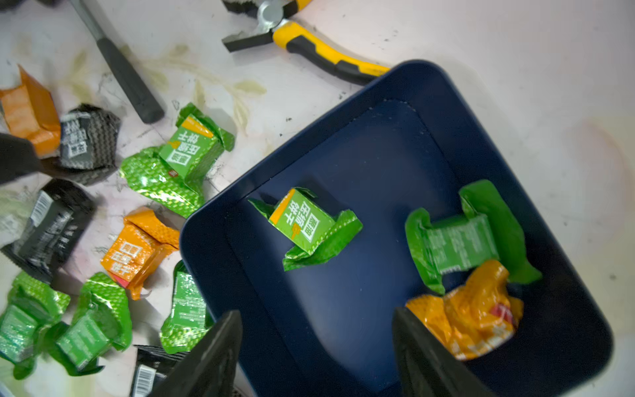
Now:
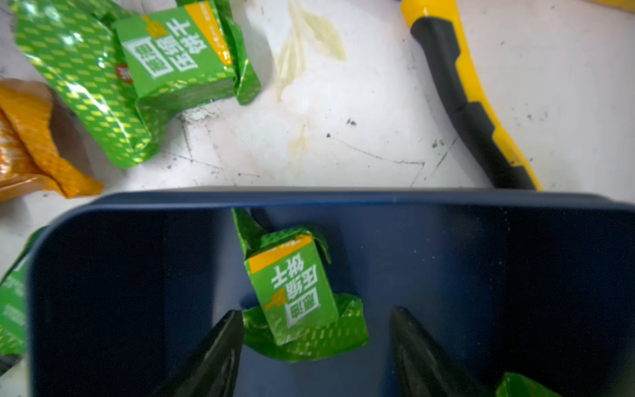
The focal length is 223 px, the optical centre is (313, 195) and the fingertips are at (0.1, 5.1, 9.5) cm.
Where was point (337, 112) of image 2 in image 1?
[278, 120]
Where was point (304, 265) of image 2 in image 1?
[299, 204]
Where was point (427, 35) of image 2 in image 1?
[296, 48]
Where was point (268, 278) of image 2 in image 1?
[284, 222]
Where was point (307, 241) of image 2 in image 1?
[293, 191]
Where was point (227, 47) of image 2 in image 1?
[207, 129]
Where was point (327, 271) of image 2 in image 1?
[314, 201]
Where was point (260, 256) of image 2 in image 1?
[274, 213]
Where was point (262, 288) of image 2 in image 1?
[285, 229]
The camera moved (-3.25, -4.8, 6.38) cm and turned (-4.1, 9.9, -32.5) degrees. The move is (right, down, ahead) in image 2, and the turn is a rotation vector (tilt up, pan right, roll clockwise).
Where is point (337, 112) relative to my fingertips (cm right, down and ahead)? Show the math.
In image 1: (278, 120)
Lens distortion: small, but non-square pixels can throw off triangulation
Estimated depth ≈ 11.7 cm
Right of the camera ≈ 1.2 cm
Down from the camera ≈ -4.0 cm
Offset = (right, down, depth) − fingertips = (1.2, -4.0, 11.7) − (0.1, 5.1, 9.5) = (1.1, -9.1, 2.2) cm
Would the fingertips close on that exact spot? no
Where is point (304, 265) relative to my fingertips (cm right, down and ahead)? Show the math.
In image 1: (299, 204)
Lens distortion: small
With the camera's turn undone = (299, 204) rotated by (4.1, -9.9, 32.5) degrees = (263, 169)
Disparity in y = 169 − 265 = -96 px
Pixels from centre = 169 − 195 = -26 px
Depth = (focal length × move down − pixels from centre × move ahead) ÷ disparity = (223 × (-4.8) − (-26) × 6.38) ÷ (-96) = (-1070.4 − (-165.88)) ÷ (-96) = -904.52 ÷ (-96) = 9.4 cm
Right of the camera ≈ -0.4 cm
Down from the camera ≈ 2.8 cm
Offset = (right, down, depth) − fingertips = (-0.4, 2.8, 9.4) − (0.1, 5.1, 9.5) = (-0.5, -2.3, -0.1) cm
Would the fingertips close on that exact spot? no
